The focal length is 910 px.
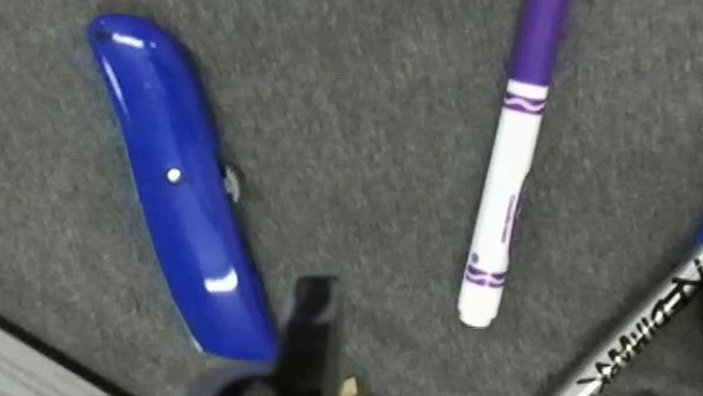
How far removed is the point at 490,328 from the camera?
0.35 meters

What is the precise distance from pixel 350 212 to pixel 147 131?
0.08 m

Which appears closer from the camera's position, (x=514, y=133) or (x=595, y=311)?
(x=514, y=133)

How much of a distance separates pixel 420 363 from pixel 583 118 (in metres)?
0.12

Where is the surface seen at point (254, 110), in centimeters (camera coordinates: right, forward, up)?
(-3.5, 33.3, 3.1)

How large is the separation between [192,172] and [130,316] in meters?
0.07

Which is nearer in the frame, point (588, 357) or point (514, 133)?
point (514, 133)

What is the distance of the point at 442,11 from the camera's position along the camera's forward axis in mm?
320

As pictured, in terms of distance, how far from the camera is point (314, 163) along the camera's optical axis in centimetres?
33.7

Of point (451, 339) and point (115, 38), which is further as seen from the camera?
point (451, 339)

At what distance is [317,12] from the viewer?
323 mm

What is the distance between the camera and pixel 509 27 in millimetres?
320

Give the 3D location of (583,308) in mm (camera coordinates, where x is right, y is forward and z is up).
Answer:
(91, 349, -44)

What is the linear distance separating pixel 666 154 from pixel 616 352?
0.254 ft

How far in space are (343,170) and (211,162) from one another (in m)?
0.05

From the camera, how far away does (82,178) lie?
1.126 ft

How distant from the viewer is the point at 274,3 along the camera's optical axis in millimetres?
322

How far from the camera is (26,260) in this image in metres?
0.35

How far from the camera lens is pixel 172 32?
32.7 centimetres

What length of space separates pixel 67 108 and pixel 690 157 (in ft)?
0.75

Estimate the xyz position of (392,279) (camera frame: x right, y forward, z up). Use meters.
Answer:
(0.016, 0.349, -0.031)
